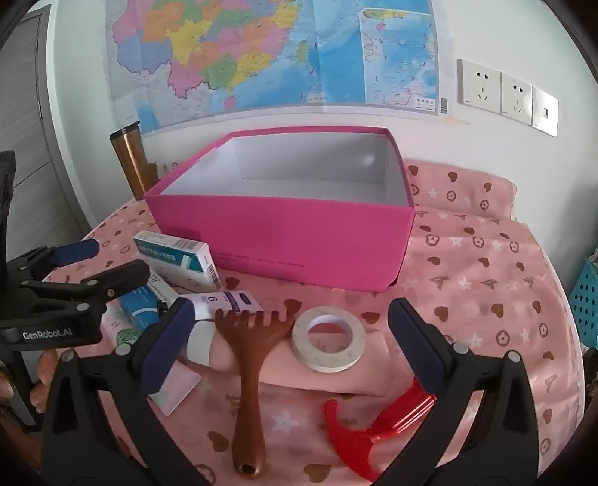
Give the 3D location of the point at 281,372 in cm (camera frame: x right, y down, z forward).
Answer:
(-0.6, 10.4, 15.1)

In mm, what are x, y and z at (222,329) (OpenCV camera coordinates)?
(-54, 76, 169)

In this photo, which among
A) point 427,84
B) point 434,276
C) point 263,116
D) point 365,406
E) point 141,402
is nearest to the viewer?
point 141,402

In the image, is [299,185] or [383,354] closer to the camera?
[383,354]

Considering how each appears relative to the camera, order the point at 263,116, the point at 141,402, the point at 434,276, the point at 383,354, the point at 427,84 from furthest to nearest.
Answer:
the point at 263,116
the point at 427,84
the point at 434,276
the point at 383,354
the point at 141,402

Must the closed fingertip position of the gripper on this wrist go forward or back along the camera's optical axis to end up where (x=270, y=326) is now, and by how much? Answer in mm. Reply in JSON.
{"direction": "forward", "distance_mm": 36}

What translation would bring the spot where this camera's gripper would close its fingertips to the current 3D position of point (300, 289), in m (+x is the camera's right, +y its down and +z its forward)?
(0.010, 0.022, 0.112)

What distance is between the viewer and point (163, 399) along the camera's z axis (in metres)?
0.136

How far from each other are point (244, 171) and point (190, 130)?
205mm

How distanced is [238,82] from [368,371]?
0.508 m

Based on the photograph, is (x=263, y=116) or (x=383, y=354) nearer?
(x=383, y=354)

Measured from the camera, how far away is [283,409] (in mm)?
139

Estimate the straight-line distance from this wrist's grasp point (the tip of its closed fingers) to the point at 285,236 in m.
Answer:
0.086

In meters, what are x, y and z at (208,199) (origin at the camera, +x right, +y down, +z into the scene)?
(-0.077, -0.033, 0.207)

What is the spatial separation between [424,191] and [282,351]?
0.355 metres

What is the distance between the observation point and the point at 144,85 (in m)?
0.445

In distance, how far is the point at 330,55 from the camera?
30.2 centimetres

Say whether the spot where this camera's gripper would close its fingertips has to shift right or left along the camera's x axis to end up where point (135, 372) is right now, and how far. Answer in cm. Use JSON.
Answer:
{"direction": "left", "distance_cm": 5.3}

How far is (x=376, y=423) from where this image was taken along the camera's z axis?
0.374 feet

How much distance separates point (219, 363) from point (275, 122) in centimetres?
41.8

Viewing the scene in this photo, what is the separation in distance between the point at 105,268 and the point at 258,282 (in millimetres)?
280

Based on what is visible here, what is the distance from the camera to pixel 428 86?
27.4 centimetres

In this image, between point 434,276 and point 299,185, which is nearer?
point 434,276

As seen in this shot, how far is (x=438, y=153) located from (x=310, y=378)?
0.409 m

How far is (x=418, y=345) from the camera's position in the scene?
0.238ft

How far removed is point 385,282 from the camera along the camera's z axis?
210 mm

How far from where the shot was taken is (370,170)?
378mm
